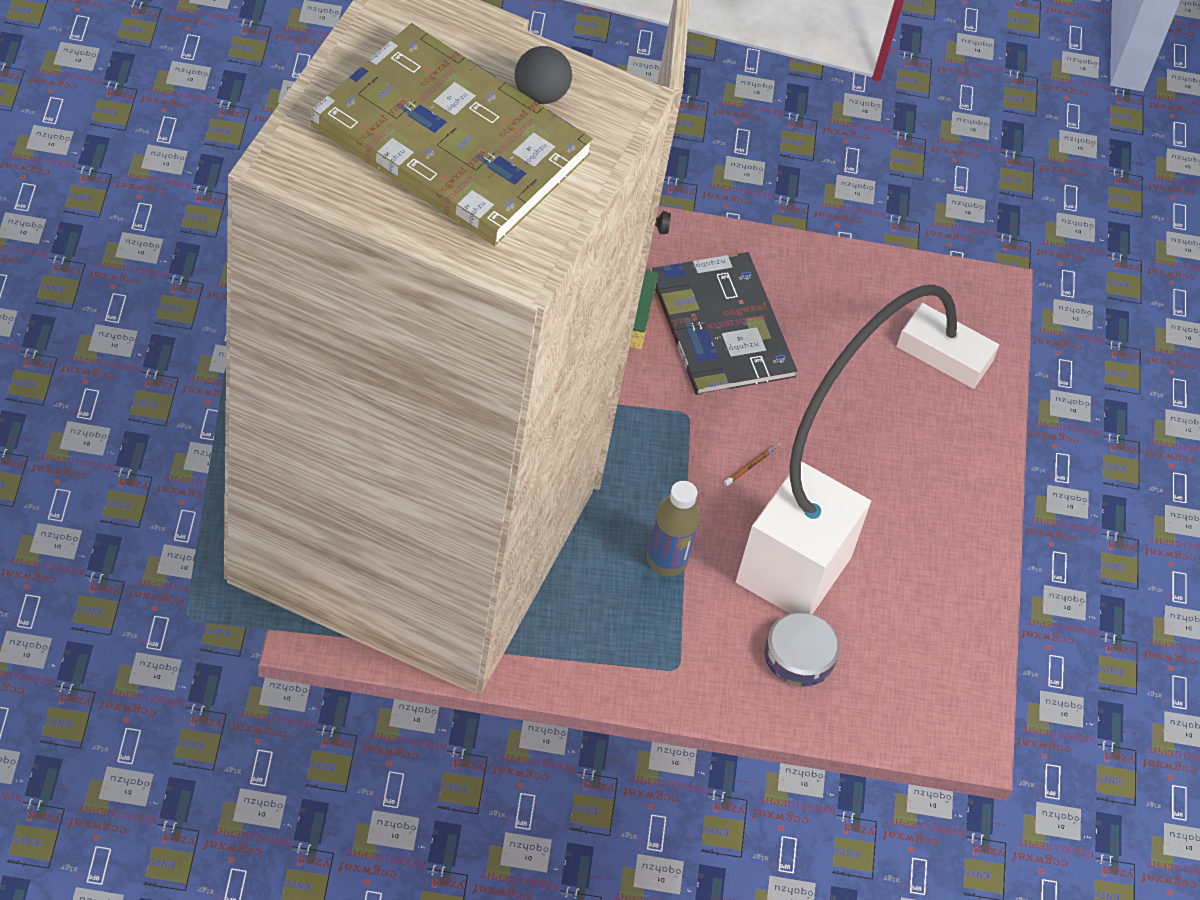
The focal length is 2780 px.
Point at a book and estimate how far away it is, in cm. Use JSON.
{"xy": [452, 133], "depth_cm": 267.6}
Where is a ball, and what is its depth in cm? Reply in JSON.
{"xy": [543, 74], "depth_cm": 269.8}
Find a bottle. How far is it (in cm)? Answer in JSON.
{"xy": [674, 530], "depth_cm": 322.4}
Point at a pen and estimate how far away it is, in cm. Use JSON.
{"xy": [751, 464], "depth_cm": 340.3}
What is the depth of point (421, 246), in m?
2.623
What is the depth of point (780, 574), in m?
3.245
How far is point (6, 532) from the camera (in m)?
4.221
